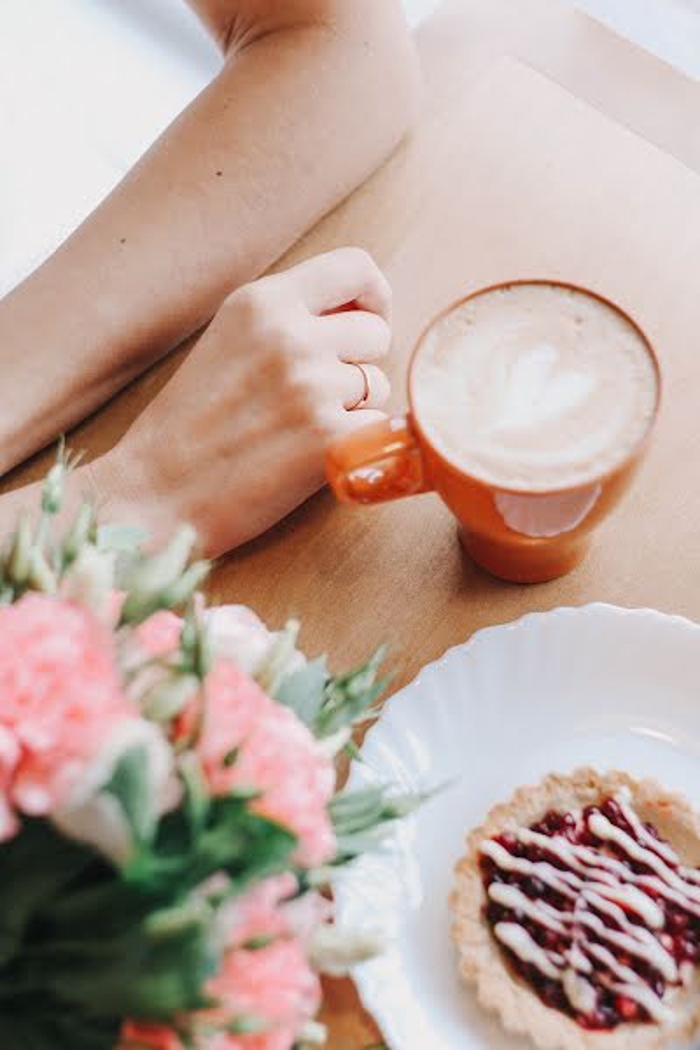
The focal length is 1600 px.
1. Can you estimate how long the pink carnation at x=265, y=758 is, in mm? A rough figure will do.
60 mm
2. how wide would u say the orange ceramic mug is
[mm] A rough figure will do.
104 mm
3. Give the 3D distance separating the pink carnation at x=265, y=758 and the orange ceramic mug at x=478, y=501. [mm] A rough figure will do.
160 mm
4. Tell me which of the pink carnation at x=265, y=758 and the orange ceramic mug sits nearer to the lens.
the pink carnation
